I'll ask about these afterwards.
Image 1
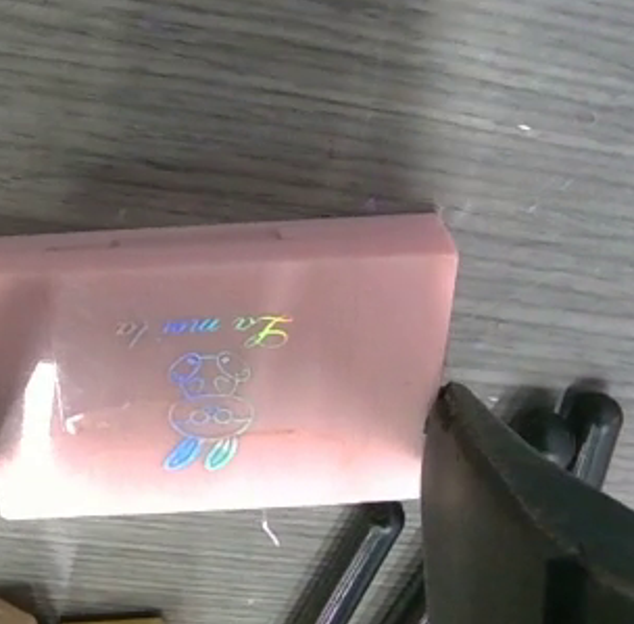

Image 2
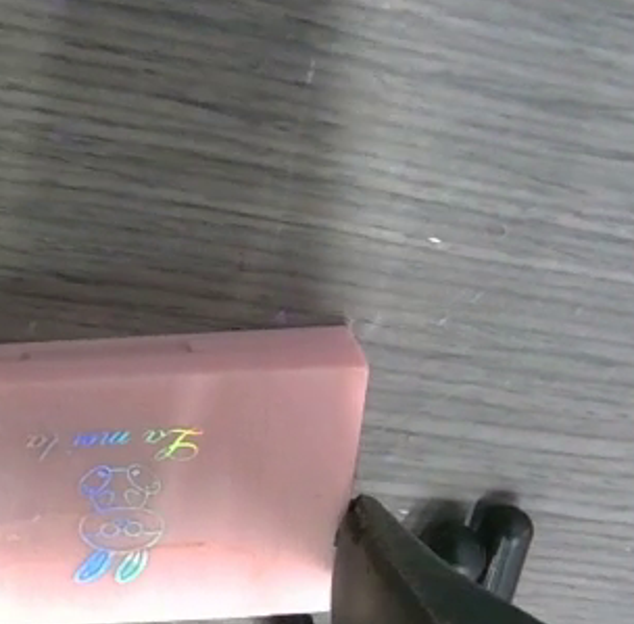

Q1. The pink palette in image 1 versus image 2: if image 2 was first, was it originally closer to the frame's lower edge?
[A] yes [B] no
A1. [A]

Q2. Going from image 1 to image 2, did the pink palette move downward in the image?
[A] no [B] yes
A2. [B]

